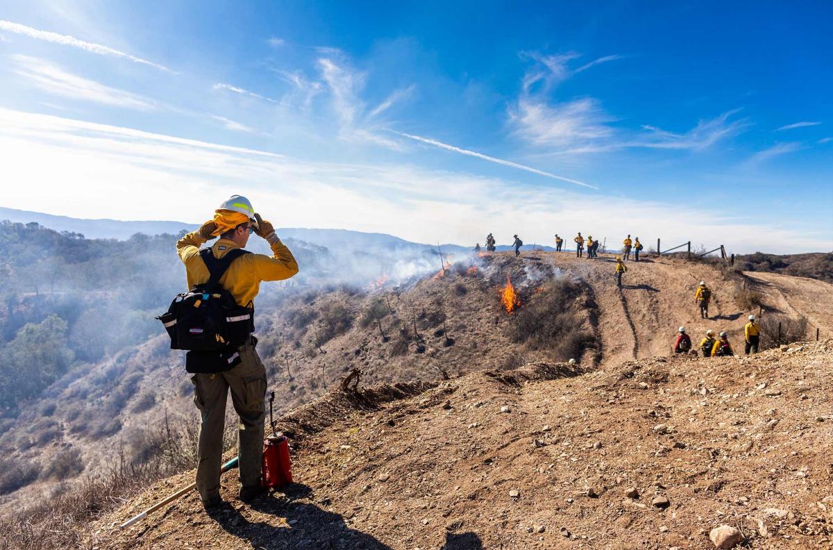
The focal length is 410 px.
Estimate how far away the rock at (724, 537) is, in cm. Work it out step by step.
Opposite edges: (709, 536), (743, 536)
Actual span ≈ 18.1 cm
Span in the image = 743 - 709 = 34 px
Depth = focal length * actual span / span in the image = 410 * 18.1 / 34 = 218.3 cm
